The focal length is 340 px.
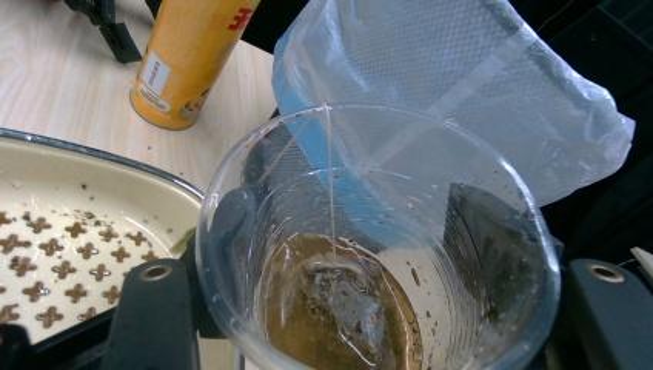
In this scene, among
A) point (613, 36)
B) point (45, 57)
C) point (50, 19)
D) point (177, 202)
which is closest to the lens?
point (177, 202)

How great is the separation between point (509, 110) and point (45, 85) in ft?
1.20

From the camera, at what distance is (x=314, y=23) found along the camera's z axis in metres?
0.25

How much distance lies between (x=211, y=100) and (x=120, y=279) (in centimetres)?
30.5

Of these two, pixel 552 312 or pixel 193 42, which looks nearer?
pixel 552 312

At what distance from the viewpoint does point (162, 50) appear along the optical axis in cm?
28.6

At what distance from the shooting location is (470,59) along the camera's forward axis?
7.01 inches

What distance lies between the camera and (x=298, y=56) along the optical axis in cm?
25.5

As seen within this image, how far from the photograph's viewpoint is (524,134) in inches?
7.35

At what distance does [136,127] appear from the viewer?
322 millimetres

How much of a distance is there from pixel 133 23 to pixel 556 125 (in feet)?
1.51

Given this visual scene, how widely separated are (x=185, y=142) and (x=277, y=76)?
13.6 cm

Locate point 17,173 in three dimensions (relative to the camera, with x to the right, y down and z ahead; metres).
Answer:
(-0.127, -0.005, 0.137)

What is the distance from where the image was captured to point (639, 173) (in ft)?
5.42

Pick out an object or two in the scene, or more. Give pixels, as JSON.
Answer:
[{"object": "cup", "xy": [376, 255]}]

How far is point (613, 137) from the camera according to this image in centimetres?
18.7

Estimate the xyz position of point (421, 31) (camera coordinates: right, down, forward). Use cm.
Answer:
(5.5, -8.8, 19.0)

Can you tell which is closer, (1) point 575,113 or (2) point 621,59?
(1) point 575,113
